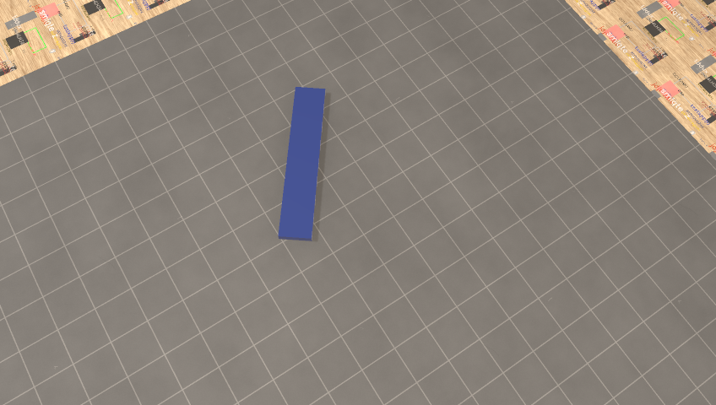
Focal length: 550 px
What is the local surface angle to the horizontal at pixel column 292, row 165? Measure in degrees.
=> 0°
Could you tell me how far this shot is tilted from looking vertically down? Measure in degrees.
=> 21°
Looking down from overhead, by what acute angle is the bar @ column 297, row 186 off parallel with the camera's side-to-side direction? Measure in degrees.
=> 87°
